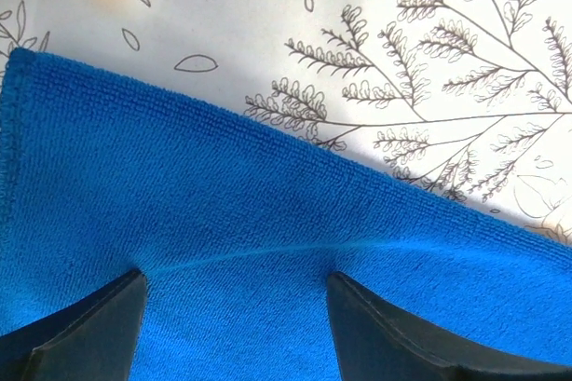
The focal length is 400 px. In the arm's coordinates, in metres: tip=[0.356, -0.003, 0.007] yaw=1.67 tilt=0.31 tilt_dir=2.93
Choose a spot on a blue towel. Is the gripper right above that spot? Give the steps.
Blue towel: pixel (148, 183)
Spot straight below the gripper: (234, 276)
Offset right in the image ≈ -0.026 m
Offset up in the image ≈ 0.041 m
Image right, in the arm's axes = (cos(yaw), sin(yaw)) = (cos(1.67), sin(1.67)) = (-0.099, 0.995)
Image up, in the arm's axes = (-sin(yaw), cos(yaw)) = (-0.995, -0.099)
Move = offset right * image right + offset up * image up = -0.026 * (-0.099, 0.995) + 0.041 * (-0.995, -0.099) = (-0.038, -0.030) m
Target = tip + move = (0.356, -0.003) + (-0.038, -0.030) = (0.318, -0.033) m
Length of the move = sqrt((-0.038)^2 + (-0.030)^2) = 0.048 m
Lined up (within 0.02 m)? 0.048 >= 0.02, so no
